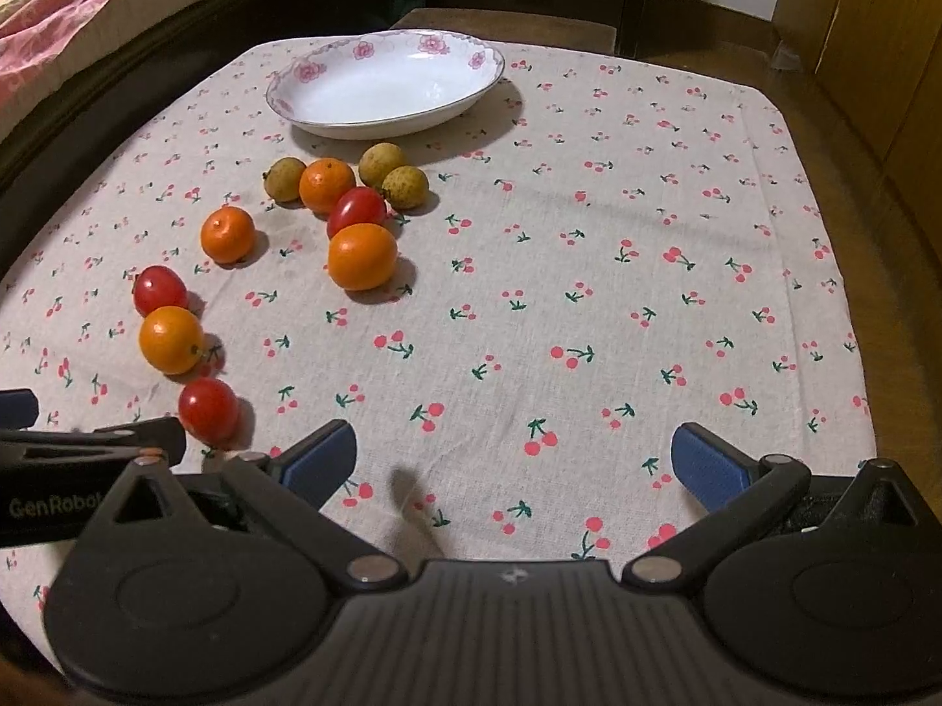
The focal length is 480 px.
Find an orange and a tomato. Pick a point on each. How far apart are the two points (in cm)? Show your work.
Orange: at (363, 251), depth ≈ 21.6 cm
Tomato: at (158, 286), depth ≈ 19.9 cm
Difference across the image ≈ 11.4 cm
Depth difference = 21.6 - 19.9 = 1.7 cm
Straight-line distance = √(difference across the image² + depth difference²) = √(11.4² + 1.7²) = 11.5 cm
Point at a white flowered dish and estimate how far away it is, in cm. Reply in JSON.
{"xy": [388, 84], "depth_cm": 36.6}
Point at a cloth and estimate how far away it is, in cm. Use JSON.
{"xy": [619, 265], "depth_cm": 25.2}
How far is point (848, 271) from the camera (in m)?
0.642
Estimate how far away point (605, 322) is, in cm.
22.9
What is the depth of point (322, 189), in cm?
25.2
